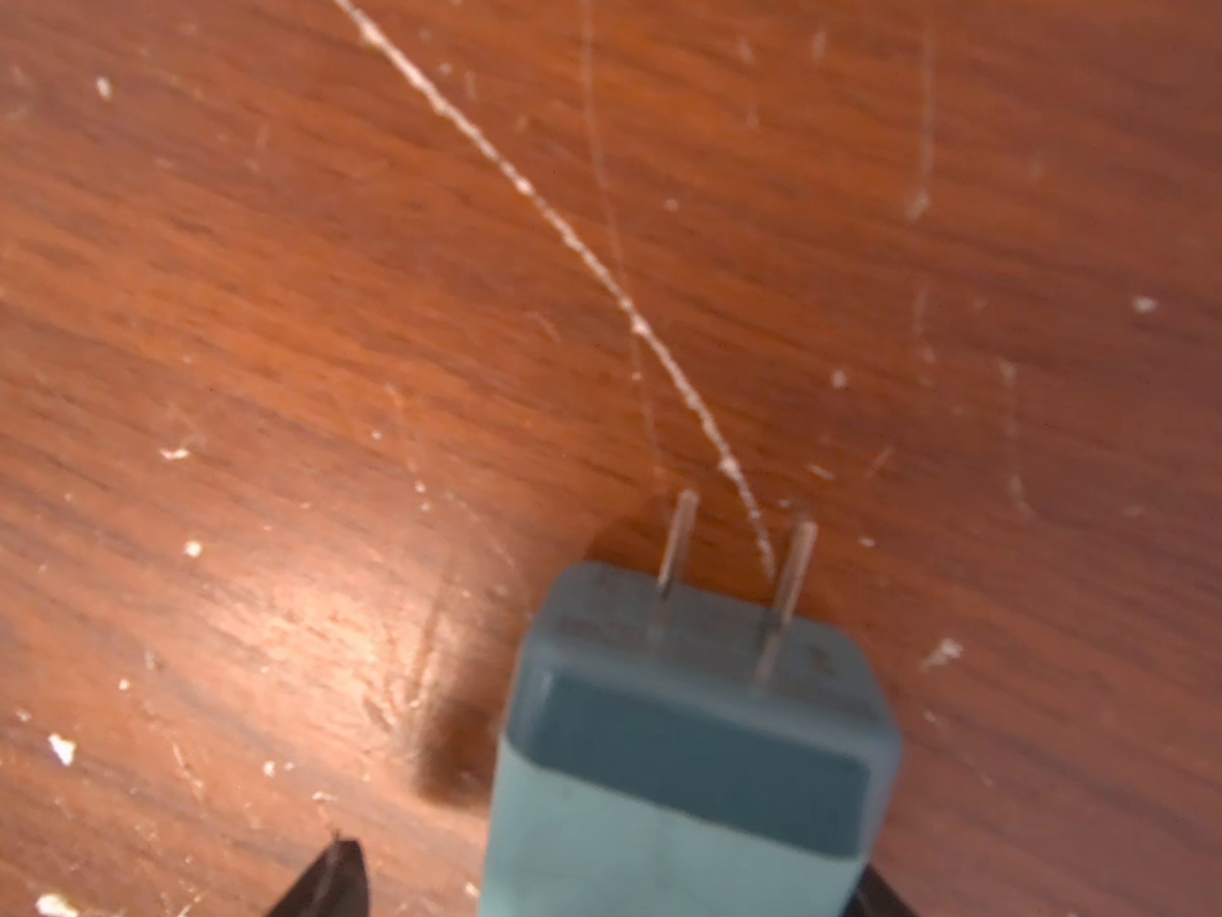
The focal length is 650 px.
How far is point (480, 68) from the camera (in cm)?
8.1
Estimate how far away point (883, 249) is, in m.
0.078
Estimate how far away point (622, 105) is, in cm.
7.9
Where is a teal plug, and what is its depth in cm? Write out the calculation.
Location: (702, 737)
Opposite edges: (510, 705), (880, 824)
Size in pixels = √((880 − 510)² + (824 − 705)²) = 389 px
True size ≈ 4.1 cm
Depth = focal length × true size ÷ size in pixels = 650 × 4.1 ÷ 389 = 6.9 cm
